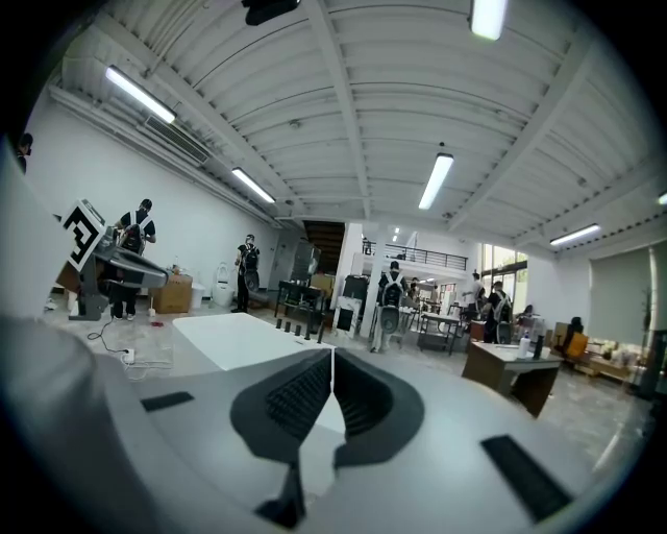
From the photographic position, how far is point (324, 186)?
287.1cm

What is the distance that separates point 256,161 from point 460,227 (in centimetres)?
424.1

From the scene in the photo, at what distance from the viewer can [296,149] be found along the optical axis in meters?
1.969

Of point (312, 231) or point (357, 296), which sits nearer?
point (357, 296)

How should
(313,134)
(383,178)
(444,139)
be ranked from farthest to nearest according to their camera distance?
(383,178) → (313,134) → (444,139)

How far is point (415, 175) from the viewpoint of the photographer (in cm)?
203.7

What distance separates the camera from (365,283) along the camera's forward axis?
357.9 cm

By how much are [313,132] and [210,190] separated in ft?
8.617

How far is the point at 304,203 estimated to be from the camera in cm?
375.8

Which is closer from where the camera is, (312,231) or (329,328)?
(329,328)

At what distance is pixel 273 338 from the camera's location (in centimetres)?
107.4

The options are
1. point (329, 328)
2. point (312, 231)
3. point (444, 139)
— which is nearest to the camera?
point (444, 139)

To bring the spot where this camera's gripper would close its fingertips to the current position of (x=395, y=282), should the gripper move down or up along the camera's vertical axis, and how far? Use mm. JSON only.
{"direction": "down", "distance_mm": 159}

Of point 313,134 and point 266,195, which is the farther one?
point 266,195

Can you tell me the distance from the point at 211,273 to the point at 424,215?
200.78 inches

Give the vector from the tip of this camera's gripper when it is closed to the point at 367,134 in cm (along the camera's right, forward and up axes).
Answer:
(39.2, 141.8, 167.1)

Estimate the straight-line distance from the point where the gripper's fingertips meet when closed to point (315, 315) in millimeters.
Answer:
3454

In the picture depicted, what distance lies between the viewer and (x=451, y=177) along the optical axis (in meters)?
1.802

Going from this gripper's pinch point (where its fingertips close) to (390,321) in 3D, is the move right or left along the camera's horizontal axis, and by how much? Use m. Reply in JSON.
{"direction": "right", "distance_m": 0.899}

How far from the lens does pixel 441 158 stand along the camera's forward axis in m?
1.272

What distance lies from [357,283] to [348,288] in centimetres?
25.3

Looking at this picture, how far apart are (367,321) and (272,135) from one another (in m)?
3.665

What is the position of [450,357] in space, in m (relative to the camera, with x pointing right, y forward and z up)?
(2.287, 2.470, -1.738)

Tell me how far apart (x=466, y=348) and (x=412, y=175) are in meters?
3.786

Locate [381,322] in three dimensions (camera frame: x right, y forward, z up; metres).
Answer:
(0.766, 2.453, -0.875)

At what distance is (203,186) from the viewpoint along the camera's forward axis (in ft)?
8.277

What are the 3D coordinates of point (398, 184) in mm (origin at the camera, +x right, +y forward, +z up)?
(1063, 2350, 1429)
